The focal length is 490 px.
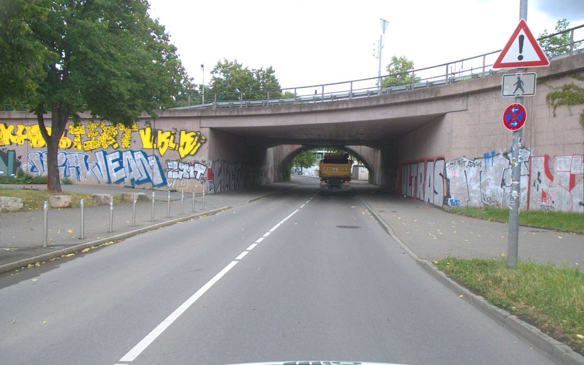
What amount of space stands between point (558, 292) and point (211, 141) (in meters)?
30.0

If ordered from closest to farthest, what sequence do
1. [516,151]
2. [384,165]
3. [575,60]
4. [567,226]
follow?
[567,226] → [575,60] → [516,151] → [384,165]

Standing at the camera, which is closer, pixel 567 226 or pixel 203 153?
pixel 567 226

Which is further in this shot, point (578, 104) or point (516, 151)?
point (516, 151)

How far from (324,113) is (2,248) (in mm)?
21746

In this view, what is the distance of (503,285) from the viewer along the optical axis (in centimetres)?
656

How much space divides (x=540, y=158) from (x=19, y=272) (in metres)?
18.1

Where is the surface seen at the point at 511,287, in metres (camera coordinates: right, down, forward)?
(2.76, 1.33, 6.32)

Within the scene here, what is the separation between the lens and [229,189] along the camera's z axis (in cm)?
4056

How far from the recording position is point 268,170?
209 feet

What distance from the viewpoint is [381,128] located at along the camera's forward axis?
33165mm

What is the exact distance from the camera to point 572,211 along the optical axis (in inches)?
660

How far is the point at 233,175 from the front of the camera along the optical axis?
4179 centimetres

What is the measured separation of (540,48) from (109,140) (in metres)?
33.4

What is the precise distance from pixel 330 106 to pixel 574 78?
13642mm

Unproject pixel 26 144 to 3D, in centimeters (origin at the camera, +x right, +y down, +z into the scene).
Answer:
(-2037, -253, 3708)

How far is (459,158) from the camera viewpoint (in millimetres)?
22836

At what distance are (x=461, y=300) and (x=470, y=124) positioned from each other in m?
16.9

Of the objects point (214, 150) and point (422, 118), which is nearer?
point (422, 118)

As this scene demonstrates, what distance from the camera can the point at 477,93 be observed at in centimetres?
2172

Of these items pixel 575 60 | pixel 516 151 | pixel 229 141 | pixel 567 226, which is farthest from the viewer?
pixel 229 141

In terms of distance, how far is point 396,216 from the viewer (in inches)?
732

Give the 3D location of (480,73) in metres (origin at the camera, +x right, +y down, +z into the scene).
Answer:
(8.58, -4.74, 22.95)
